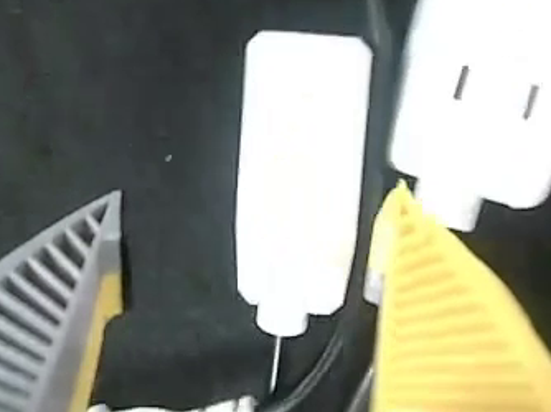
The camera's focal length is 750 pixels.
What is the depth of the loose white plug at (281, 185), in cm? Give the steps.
Actual size ~ 2.2 cm
Edge pixels: (238, 183), (359, 191)
Apparent size = sqrt((359 - 238)**2 + (191 - 183)**2) = 121 px
Distance = focal length * actual size / apparent size = 750 * 2.2 / 121 = 13.6 cm
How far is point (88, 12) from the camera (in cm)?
16.3
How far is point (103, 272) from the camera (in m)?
0.111
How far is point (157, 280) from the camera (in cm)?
16.0
